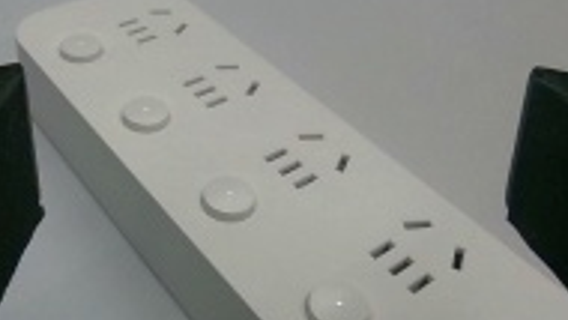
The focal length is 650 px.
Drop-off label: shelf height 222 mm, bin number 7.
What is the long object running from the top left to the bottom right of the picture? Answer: It is a power strip.
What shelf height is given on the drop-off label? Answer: 222 mm
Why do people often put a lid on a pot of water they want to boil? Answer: The lid keeps the heat in, so the water boils faster.
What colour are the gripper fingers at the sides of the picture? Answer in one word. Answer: Black
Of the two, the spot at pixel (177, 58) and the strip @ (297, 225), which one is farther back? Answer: My answer is the spot at pixel (177, 58).
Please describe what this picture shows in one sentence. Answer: A white power strip with several sockets and round buttons lies diagonally on a pale surface, with dark gripper fingers at the left and right edges.
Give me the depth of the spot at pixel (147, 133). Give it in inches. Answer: 7.6in or so.
